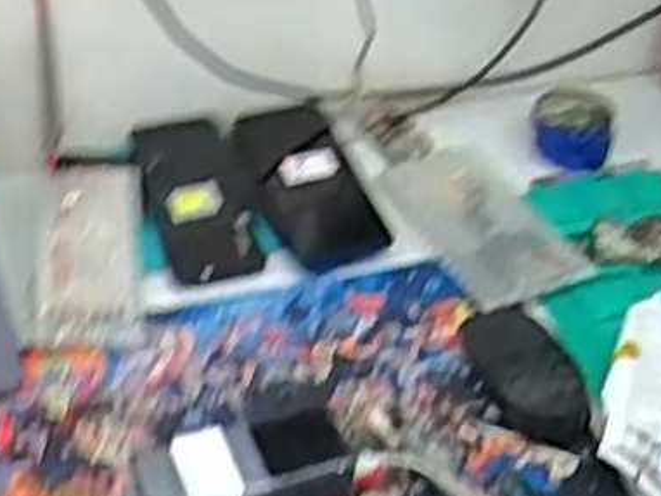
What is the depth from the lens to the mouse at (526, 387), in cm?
79.7
